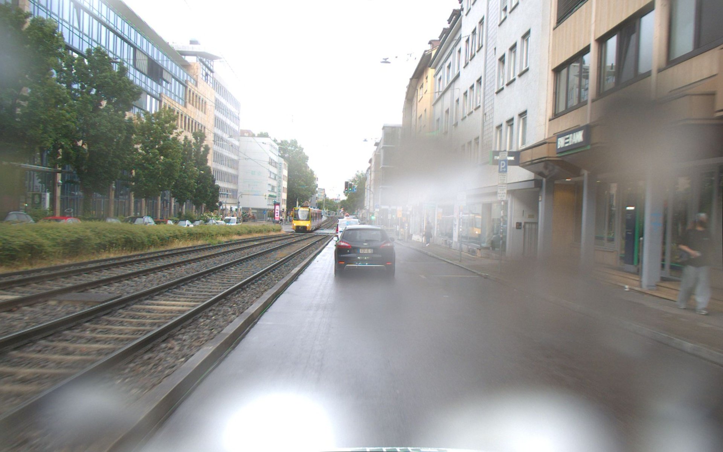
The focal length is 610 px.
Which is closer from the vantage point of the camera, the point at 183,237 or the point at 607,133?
the point at 607,133

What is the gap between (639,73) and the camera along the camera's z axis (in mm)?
16994

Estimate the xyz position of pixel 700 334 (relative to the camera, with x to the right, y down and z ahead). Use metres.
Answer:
(4.45, 1.43, 8.11)

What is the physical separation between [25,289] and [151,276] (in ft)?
13.0

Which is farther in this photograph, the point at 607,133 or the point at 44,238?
the point at 44,238

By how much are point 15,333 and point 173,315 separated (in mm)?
2542

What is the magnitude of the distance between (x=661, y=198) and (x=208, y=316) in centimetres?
1176

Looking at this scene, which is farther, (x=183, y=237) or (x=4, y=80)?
(x=183, y=237)

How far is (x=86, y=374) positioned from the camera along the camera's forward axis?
559 cm

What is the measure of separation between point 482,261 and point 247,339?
17.8m

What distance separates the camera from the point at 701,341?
7.62 m

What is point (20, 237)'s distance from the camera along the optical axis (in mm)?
15522

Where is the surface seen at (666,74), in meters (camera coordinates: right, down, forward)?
(6.36, -2.99, 12.91)

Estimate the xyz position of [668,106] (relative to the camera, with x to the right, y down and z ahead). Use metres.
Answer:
(5.37, -1.97, 10.83)

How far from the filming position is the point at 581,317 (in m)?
10.4

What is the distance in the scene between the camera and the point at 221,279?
16.6 metres

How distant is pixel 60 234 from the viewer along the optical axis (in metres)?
17.9

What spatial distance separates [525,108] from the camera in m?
22.3

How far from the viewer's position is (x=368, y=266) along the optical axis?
16837mm

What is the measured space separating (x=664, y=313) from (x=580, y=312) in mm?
1530

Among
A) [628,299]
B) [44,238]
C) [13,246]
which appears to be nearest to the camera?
[628,299]

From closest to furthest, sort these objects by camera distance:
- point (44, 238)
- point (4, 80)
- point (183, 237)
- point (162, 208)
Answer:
point (44, 238)
point (4, 80)
point (183, 237)
point (162, 208)

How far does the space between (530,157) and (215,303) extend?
1140cm
